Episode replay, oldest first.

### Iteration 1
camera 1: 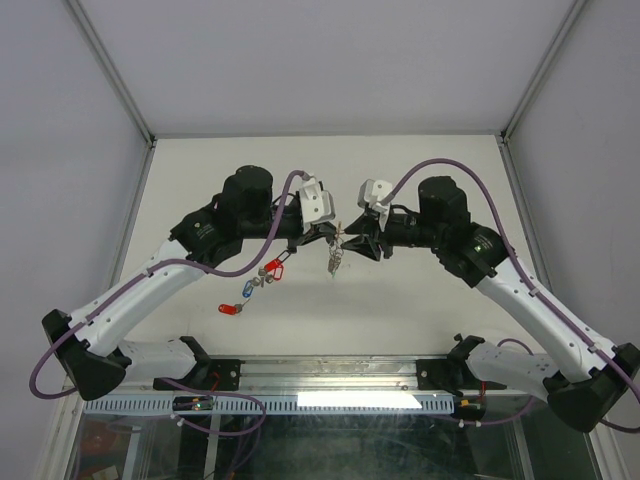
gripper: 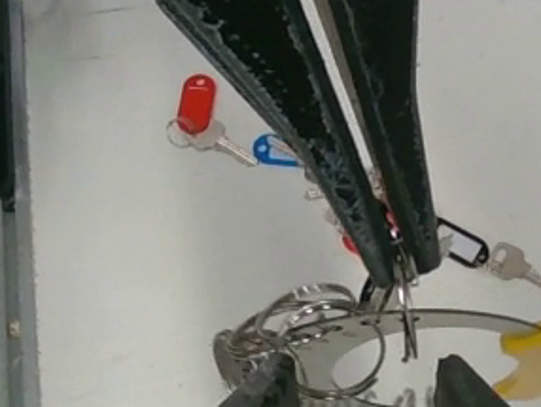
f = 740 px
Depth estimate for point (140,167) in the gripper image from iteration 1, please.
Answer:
Estimated at 504 millimetres.
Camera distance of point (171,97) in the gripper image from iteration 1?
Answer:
Estimated at 530 millimetres.

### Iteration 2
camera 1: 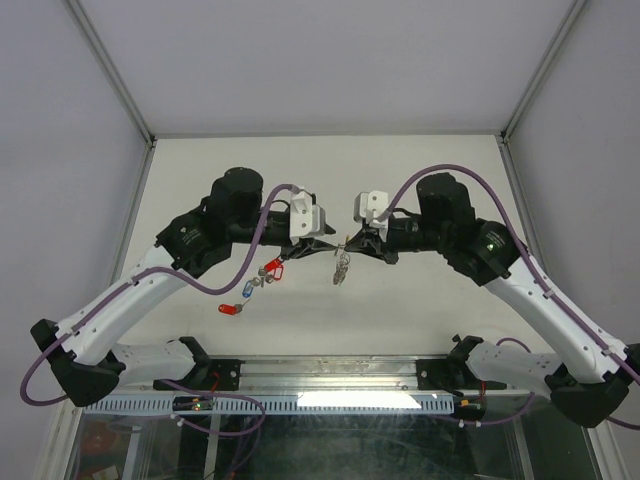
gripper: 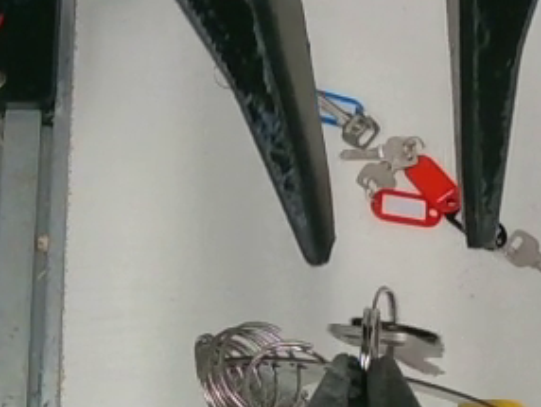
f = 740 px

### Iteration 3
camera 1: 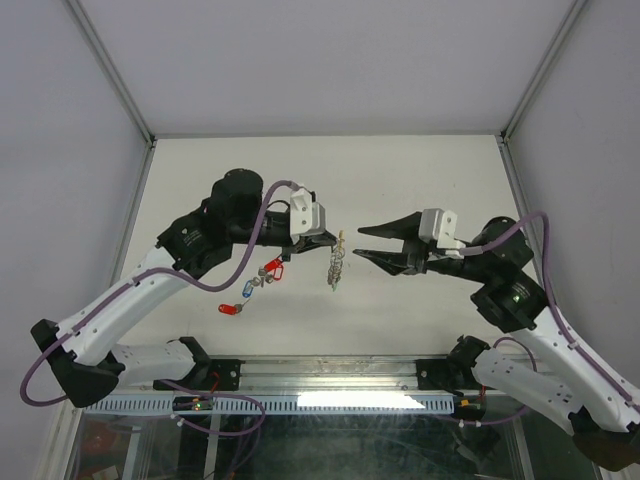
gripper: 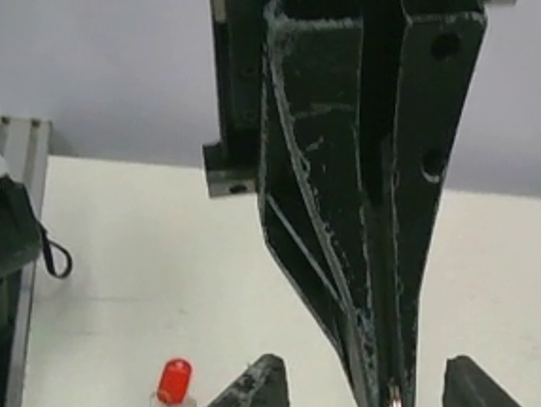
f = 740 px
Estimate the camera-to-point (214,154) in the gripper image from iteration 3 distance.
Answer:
About 250 millimetres from the camera.
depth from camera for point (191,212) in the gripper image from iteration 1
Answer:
Roughly 486 millimetres.
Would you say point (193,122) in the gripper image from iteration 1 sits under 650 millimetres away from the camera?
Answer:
Yes
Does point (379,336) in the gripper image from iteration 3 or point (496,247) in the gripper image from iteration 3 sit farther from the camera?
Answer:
Point (496,247) in the gripper image from iteration 3 is deeper.
